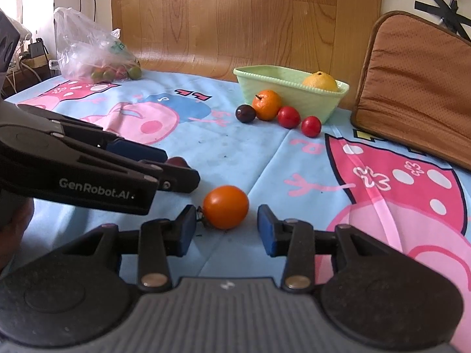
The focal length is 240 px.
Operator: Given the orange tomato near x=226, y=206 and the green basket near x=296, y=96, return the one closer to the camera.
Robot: The orange tomato
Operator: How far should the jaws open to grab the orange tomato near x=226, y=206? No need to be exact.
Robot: 0.03 m
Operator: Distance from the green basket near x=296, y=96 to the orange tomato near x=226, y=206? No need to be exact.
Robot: 0.22 m
